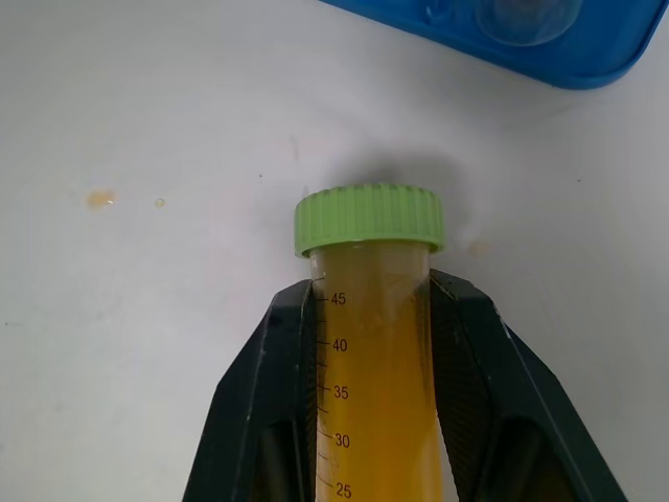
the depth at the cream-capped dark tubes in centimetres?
I'd need a view that shows the cream-capped dark tubes, and this one doesn't.
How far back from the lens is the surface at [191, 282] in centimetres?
12.8 cm
